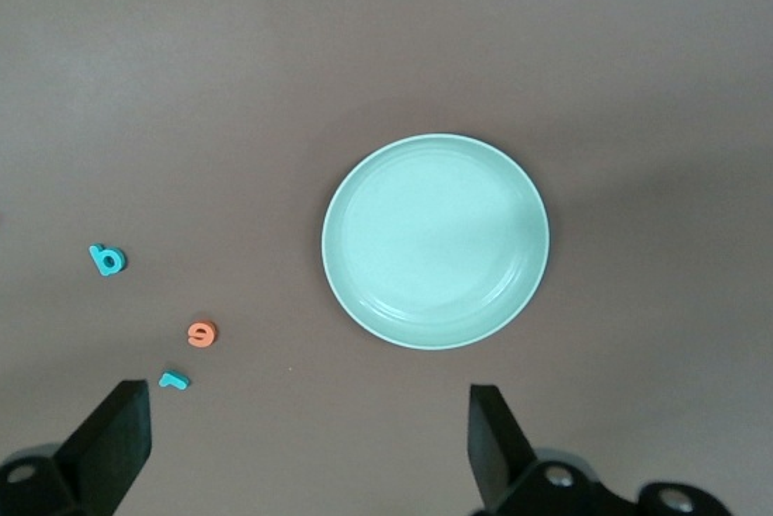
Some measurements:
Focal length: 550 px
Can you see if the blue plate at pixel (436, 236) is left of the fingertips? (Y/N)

N

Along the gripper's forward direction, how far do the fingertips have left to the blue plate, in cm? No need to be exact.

I'd say 33 cm.

